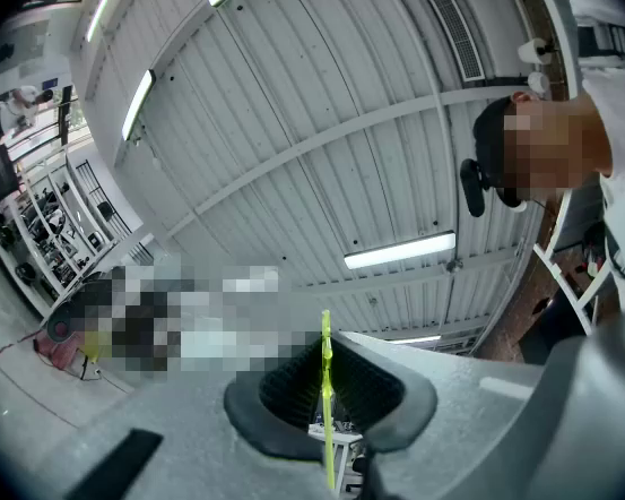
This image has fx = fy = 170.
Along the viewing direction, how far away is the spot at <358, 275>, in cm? 262.8
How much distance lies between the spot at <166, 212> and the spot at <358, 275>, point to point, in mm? 3732
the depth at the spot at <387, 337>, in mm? 3552
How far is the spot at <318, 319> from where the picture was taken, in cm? 381.6
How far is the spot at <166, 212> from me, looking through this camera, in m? 2.736
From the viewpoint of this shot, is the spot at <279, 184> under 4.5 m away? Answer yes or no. yes
